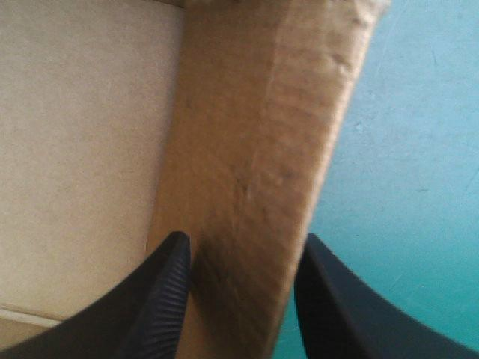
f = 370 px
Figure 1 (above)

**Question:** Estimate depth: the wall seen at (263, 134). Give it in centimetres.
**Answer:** 9.9 cm

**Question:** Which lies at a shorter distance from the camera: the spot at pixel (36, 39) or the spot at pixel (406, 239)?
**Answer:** the spot at pixel (36, 39)

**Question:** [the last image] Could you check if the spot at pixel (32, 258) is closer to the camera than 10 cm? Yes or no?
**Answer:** no

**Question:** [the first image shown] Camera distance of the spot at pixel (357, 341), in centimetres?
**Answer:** 6.5 cm

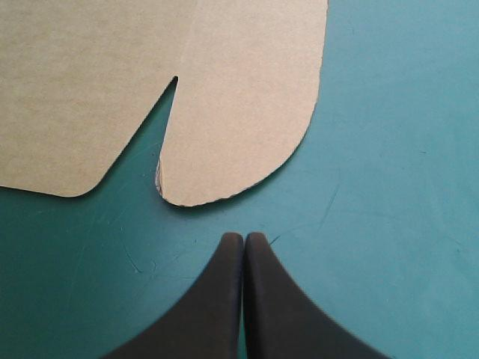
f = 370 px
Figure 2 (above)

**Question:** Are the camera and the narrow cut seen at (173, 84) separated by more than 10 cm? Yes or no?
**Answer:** yes

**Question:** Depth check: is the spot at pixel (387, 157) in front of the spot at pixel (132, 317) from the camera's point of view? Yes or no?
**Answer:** no

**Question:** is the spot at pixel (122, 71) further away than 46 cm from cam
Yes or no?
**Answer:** no

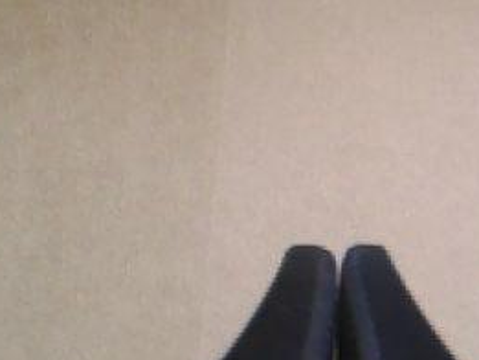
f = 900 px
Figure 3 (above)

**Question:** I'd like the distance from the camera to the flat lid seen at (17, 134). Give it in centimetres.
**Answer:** 29.0 cm

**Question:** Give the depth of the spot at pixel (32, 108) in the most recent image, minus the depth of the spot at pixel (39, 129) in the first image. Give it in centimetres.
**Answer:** 11.4 cm

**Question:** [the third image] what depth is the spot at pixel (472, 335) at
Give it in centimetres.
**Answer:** 26.0 cm

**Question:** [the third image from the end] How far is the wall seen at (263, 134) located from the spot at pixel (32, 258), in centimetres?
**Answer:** 15.8 cm

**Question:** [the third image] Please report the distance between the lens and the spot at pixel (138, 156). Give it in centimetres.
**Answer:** 28.4 cm

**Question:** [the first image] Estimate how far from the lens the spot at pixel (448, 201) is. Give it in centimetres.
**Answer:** 19.3 cm

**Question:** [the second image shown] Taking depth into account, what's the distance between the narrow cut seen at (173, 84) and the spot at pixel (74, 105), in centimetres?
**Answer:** 6.7 cm

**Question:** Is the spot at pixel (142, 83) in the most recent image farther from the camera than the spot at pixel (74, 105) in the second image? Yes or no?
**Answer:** yes

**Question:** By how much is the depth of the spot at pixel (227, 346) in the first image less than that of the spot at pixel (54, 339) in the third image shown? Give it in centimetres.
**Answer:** 15.9 cm

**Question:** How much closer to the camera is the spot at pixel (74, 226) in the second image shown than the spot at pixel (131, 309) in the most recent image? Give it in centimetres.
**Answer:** 4.7 cm

